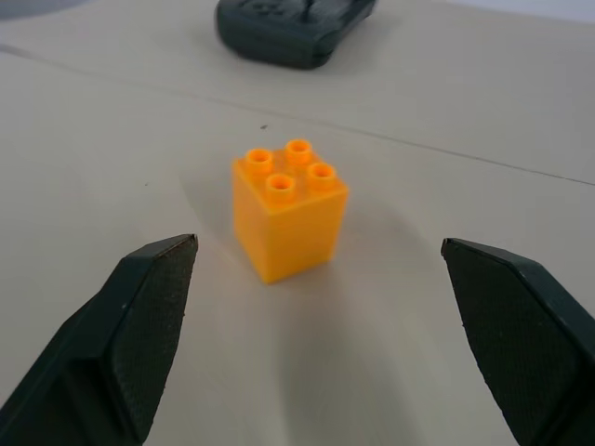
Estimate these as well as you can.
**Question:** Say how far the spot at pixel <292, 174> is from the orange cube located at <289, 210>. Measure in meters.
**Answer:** 0.019

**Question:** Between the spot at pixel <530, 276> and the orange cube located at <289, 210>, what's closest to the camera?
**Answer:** spot at pixel <530, 276>

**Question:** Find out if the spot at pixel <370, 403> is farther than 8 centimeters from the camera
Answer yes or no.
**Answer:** Yes

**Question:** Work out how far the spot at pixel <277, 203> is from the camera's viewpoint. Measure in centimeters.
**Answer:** 12.7

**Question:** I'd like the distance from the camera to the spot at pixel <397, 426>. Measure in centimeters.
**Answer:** 10.5

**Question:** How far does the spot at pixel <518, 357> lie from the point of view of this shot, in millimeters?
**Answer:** 69

